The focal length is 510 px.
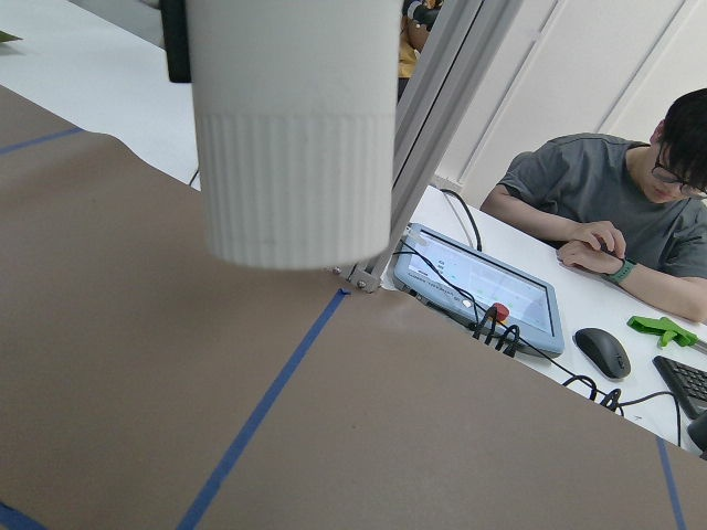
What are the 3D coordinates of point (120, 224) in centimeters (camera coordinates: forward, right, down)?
(53.2, -24.3, -4.0)

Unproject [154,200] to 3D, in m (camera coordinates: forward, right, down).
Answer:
(0.588, -0.231, -0.072)

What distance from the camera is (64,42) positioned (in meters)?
1.117

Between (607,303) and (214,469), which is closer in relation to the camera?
(214,469)

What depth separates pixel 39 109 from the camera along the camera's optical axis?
65.1cm

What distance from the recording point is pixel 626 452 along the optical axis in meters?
0.545

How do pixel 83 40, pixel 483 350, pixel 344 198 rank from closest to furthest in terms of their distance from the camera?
pixel 344 198 → pixel 483 350 → pixel 83 40

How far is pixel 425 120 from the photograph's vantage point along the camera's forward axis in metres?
0.493

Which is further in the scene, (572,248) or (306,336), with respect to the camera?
(572,248)

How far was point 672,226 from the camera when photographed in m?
1.256

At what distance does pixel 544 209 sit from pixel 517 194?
0.076m

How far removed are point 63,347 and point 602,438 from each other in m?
0.529

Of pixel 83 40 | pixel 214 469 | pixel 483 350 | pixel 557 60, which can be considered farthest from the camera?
pixel 557 60

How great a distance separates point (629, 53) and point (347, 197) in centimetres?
232.1

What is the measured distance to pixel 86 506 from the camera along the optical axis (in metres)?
0.308

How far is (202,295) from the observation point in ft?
1.619

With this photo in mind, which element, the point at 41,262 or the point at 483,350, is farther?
the point at 483,350

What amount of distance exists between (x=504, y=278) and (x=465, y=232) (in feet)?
0.656

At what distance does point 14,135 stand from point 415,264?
1.911ft

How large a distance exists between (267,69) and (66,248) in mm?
411

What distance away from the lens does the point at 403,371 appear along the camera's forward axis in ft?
1.688

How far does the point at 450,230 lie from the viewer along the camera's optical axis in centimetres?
108.8

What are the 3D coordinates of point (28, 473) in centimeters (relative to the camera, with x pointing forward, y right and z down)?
(31.0, -20.0, 12.8)
